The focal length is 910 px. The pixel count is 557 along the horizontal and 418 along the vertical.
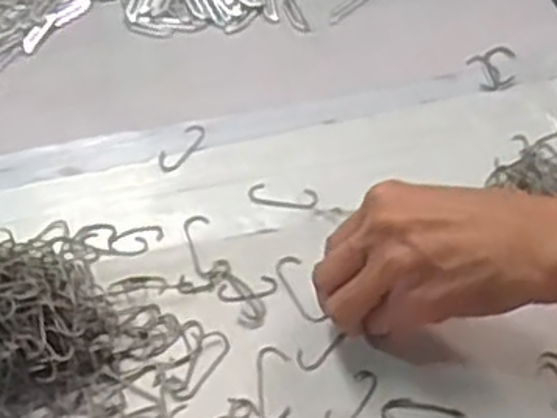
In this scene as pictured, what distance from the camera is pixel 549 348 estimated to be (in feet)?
1.57

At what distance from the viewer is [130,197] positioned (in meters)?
0.57

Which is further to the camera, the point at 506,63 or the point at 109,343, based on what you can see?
the point at 506,63

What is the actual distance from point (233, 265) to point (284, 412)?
0.10 meters

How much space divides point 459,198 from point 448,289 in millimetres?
45

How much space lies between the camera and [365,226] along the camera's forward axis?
0.44m

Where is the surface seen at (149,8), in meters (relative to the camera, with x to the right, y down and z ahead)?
(-0.098, -0.152, 0.686)

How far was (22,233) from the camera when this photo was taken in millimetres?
557

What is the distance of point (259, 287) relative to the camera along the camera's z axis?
51.9 cm

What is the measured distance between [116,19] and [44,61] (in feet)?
0.21

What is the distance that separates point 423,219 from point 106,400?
0.19 metres

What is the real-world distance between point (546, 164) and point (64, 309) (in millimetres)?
300

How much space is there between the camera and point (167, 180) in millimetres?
574

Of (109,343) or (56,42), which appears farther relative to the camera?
(56,42)

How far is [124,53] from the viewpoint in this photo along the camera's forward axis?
25.92 inches

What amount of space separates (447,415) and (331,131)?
20.9 cm

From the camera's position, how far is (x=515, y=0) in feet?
2.14

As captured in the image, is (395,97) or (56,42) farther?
(56,42)

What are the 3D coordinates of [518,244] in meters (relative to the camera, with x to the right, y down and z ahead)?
(0.110, 0.016, 0.415)

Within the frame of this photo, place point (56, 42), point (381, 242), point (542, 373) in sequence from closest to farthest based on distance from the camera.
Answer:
point (381, 242), point (542, 373), point (56, 42)

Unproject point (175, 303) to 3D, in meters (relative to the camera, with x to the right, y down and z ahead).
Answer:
(-0.058, 0.054, 0.517)

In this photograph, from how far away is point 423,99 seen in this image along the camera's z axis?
0.61 meters

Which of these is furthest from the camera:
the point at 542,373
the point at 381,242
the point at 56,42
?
the point at 56,42
